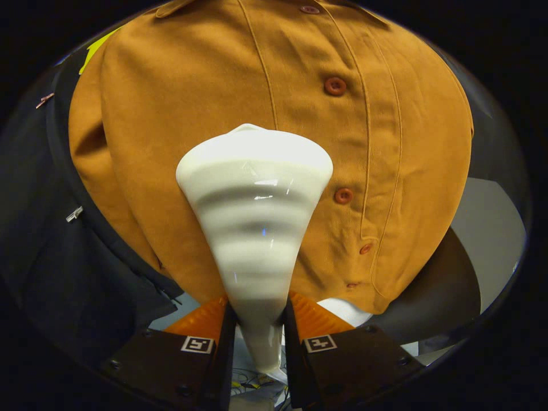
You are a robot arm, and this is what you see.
Q: Which is closer: the button placket at x=341, y=142, the shirt at x=210, y=108?
A: the shirt
Q: Work out how far point x=317, y=132 is from the camera's viewpoint.
A: 11.5 centimeters
Q: What depth does the camera see the steamer at x=256, y=217 at?
A: 11.1 centimeters
Q: Say how much deeper point x=403, y=221 sits than point x=246, y=226.
A: 4.7 centimeters
Q: Camera-to-point x=190, y=127 range?
A: 10.2 centimeters
Q: In the actual world, the button placket at x=341, y=142 is how far from the shirt at x=210, y=108?
A: 9.1 centimeters
